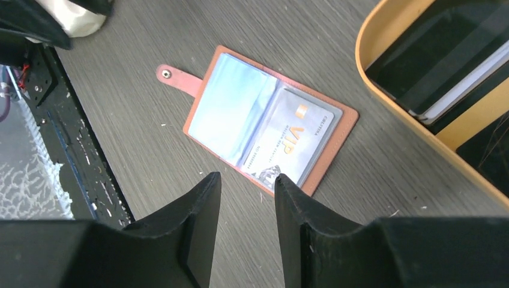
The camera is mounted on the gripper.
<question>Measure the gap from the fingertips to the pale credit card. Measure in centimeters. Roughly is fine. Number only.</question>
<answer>9</answer>
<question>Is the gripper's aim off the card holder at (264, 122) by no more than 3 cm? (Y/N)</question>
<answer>N</answer>
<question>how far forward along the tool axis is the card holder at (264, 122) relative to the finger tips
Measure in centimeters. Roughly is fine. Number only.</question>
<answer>9</answer>
